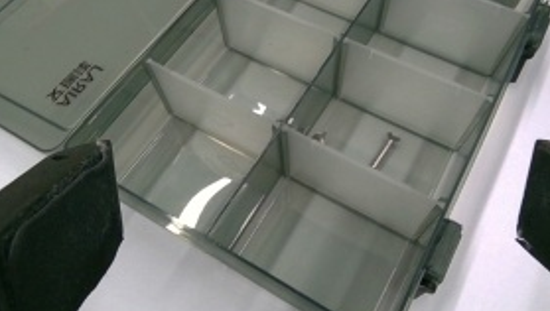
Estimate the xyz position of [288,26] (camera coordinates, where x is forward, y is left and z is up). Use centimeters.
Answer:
(18.5, -0.6, 5.6)

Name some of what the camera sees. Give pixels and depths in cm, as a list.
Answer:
- small metal screw (381, 150): 19.4 cm

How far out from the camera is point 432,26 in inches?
8.02

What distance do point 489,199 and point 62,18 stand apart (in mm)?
240

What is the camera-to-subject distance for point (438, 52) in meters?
0.214

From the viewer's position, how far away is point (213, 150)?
20.0cm

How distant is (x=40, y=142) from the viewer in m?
0.187

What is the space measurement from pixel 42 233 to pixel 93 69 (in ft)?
0.500

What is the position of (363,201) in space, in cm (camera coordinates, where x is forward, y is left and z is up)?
(16.8, -3.5, -1.8)

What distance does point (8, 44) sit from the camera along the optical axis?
9.21 inches

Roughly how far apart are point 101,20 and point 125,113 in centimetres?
7.0

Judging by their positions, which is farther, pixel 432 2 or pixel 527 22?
pixel 432 2

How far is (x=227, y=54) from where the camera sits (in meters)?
0.224

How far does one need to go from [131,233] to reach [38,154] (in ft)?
0.210

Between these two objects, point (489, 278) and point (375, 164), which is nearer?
point (489, 278)

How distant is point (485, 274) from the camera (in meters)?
0.168

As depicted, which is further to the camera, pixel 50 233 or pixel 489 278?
pixel 489 278

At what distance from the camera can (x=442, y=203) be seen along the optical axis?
0.456 feet
